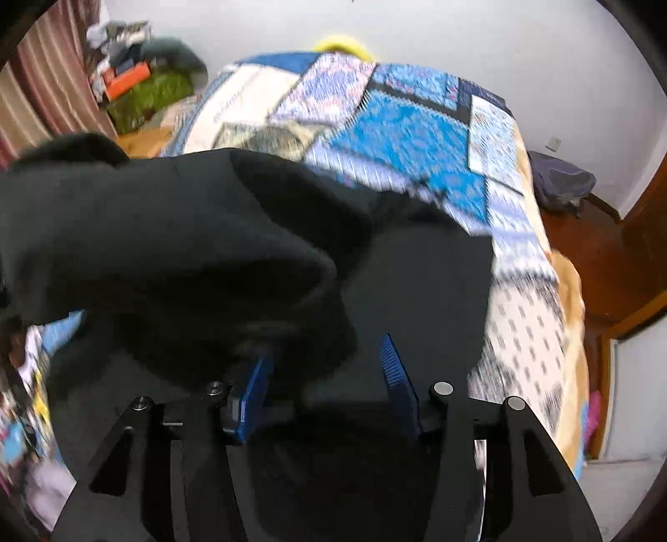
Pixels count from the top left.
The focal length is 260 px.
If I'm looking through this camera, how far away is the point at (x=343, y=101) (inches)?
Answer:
16.8 in
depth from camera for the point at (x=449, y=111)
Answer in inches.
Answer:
16.0 in
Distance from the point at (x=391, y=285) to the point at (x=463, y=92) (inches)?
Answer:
20.9 in
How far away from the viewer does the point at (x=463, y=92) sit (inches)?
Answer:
16.3 in
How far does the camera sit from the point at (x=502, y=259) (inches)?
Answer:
10.5 in
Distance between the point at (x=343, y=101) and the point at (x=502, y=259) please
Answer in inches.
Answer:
16.0 in
